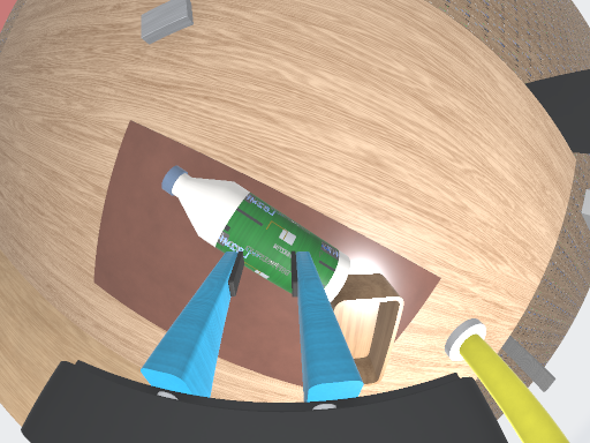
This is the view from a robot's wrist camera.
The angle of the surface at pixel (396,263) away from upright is 89 deg.
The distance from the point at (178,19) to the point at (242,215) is 0.269 metres.
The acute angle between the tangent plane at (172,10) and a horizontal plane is 0 deg.
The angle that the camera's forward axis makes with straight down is 13 deg.
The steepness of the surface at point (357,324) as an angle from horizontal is 0 deg.
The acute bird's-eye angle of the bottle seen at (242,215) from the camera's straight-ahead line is 52 deg.
